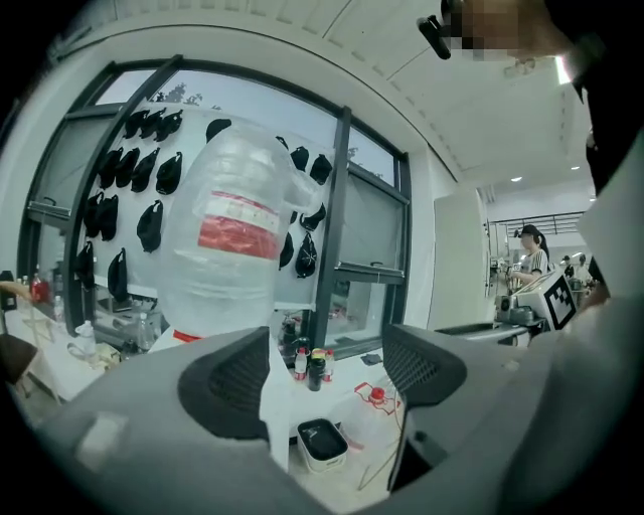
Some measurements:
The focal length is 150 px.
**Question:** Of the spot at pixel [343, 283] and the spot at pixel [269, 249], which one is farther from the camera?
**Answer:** spot at pixel [343, 283]

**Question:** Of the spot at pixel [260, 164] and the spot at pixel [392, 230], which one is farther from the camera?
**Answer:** spot at pixel [392, 230]

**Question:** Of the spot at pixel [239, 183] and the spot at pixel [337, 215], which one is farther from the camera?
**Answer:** spot at pixel [337, 215]

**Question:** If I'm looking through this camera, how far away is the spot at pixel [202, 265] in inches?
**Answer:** 8.1

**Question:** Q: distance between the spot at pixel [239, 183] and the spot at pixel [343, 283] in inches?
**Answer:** 42.3

